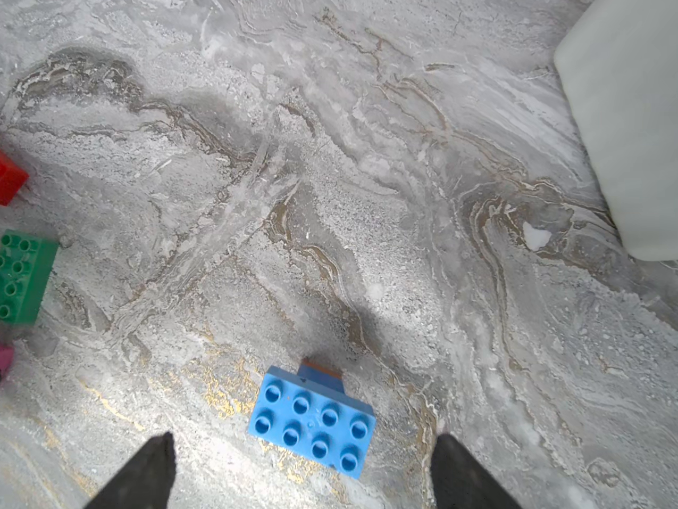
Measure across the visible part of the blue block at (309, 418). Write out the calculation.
Actual size ≈ 6.4 cm
Endpoints: (258, 397), (369, 444)
Size in pixels = √((369 − 258)² + (444 − 397)²) = 121 px
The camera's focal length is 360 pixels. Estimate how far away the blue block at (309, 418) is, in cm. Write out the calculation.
Distance from the camera = focal length × actual size / size in pixels = 360 × 6.4 / 121 = 19.0 cm
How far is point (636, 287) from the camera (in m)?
0.269
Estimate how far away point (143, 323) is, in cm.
28.1
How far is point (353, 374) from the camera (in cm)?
27.0
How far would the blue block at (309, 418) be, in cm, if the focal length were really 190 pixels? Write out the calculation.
Distance from the camera = focal length × actual size / size in pixels = 190 × 6.4 / 121 = 10.0 cm
